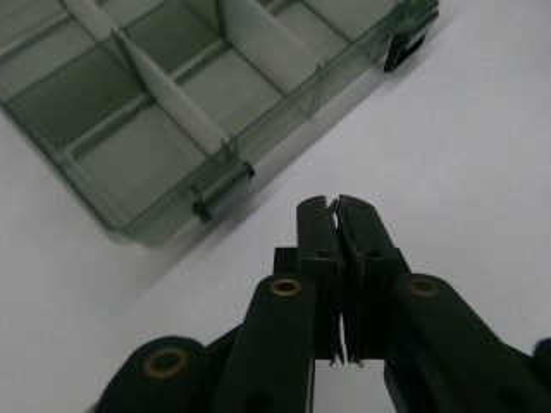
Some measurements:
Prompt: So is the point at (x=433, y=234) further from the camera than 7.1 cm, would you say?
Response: Yes.

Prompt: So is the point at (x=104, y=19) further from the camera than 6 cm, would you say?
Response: Yes.

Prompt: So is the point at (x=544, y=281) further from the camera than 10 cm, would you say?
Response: Yes.

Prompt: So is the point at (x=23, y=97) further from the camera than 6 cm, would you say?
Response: Yes.

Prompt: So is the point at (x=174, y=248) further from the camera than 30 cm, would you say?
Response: No.

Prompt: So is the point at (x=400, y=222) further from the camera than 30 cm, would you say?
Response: No.

